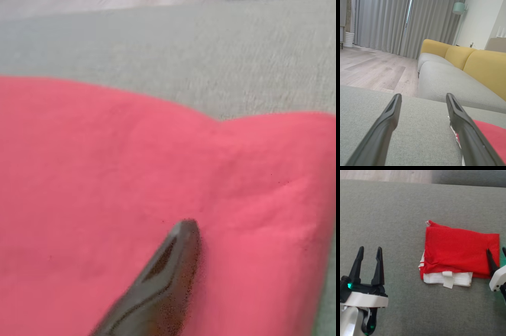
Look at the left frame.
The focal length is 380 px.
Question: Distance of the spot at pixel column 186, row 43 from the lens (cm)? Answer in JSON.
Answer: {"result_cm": 24}

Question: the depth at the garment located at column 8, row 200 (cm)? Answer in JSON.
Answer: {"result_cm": 14}

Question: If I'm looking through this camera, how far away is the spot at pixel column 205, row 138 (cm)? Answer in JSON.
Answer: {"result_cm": 13}

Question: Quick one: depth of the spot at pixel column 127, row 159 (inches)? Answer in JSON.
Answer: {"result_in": 5}

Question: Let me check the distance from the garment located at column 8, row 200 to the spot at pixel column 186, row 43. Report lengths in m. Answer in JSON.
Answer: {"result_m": 0.15}

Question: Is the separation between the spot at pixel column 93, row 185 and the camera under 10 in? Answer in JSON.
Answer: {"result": true}

